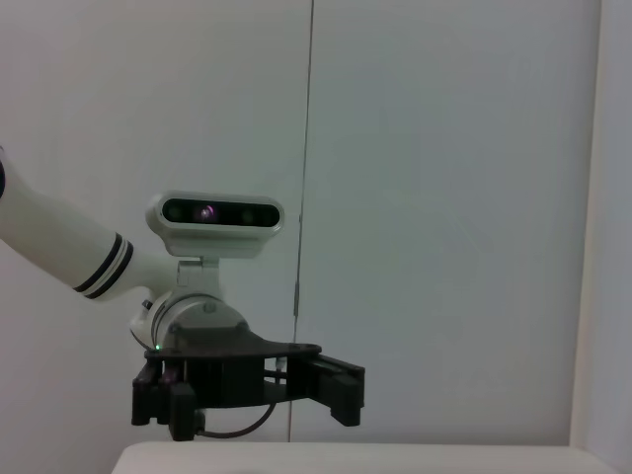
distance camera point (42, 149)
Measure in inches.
26.6

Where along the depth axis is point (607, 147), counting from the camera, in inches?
29.3

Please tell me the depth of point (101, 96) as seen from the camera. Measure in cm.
67.8

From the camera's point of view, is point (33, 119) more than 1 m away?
No

